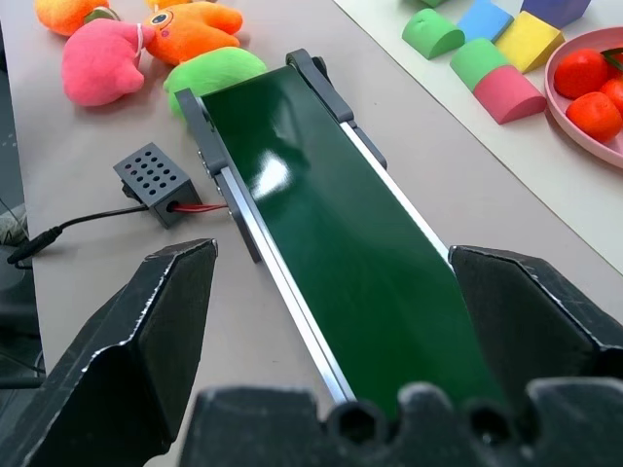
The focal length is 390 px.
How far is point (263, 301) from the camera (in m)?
0.277
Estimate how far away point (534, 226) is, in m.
0.292
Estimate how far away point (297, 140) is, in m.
0.275
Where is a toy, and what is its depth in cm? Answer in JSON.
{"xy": [102, 53], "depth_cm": 37.4}
